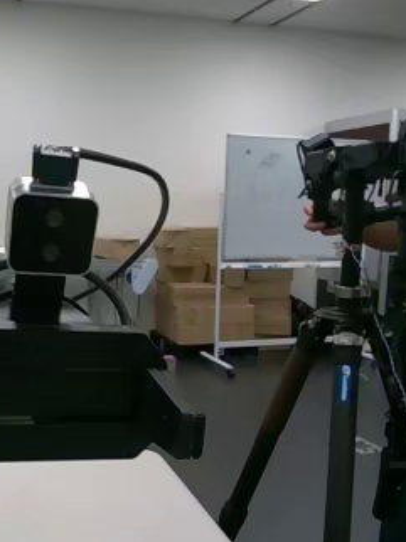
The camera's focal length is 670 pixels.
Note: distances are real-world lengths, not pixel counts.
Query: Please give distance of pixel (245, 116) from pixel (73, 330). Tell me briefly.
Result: Straight-line distance, pixel (245, 116) to pixel (73, 330): 5.74 meters.
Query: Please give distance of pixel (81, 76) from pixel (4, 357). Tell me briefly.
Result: Straight-line distance, pixel (81, 76) to pixel (4, 357): 5.34 meters.
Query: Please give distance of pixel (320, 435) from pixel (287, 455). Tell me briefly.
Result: Straight-line distance, pixel (320, 435) to pixel (287, 455): 0.38 meters.
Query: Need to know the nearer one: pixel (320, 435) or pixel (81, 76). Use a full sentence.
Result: In the depth comparison of pixel (320, 435) and pixel (81, 76), the closer one is pixel (320, 435).
